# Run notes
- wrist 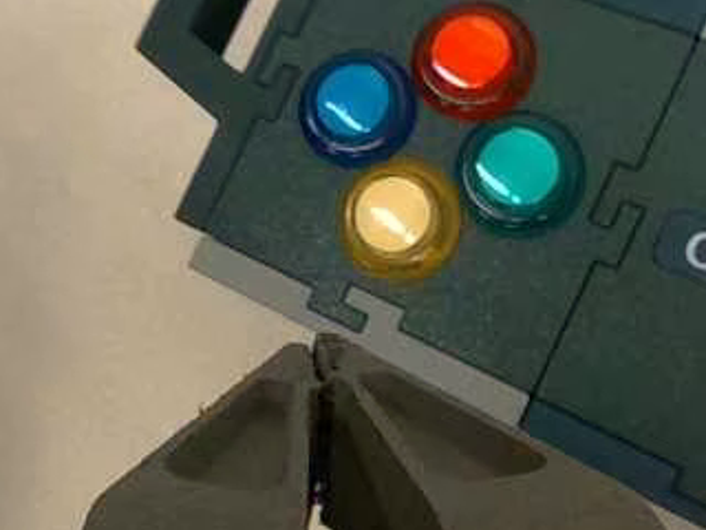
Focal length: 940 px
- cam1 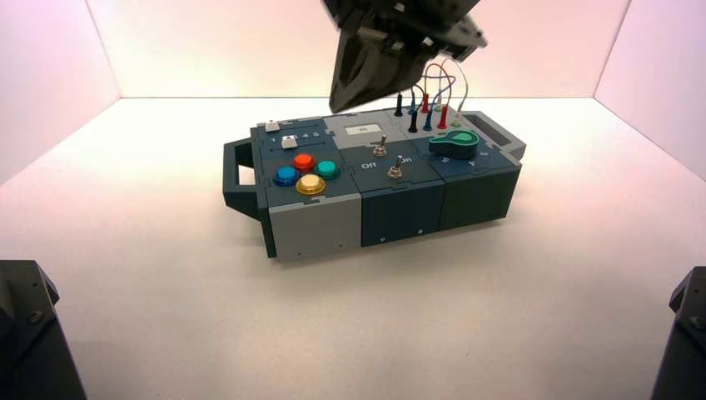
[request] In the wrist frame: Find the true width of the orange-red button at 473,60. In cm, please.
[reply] 3.1cm
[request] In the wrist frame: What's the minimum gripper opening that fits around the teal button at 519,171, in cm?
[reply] 3.0cm
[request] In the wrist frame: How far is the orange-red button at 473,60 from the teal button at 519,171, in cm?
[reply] 3.2cm
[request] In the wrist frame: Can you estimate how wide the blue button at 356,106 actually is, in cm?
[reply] 3.2cm
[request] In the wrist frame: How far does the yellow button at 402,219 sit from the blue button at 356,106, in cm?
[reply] 3.3cm
